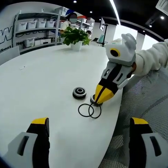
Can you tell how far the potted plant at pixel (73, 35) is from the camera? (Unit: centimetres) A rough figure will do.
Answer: About 71 centimetres.
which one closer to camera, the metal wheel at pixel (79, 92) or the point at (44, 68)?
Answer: The metal wheel at pixel (79, 92).
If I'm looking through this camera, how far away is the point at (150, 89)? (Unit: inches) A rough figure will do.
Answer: About 7 inches.
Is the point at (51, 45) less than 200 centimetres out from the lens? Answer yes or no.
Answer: No.
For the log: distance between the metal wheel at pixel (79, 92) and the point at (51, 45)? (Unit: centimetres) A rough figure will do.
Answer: About 292 centimetres.
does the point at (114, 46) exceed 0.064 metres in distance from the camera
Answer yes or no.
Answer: Yes.
